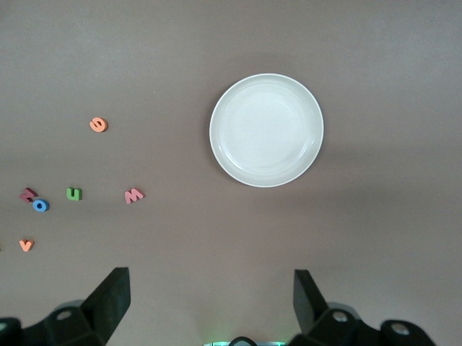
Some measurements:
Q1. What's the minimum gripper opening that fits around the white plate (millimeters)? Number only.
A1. 197

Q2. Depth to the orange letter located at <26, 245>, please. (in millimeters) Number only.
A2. 565

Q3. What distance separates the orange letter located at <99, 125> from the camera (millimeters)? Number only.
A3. 499

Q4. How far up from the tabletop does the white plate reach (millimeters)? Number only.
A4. 20

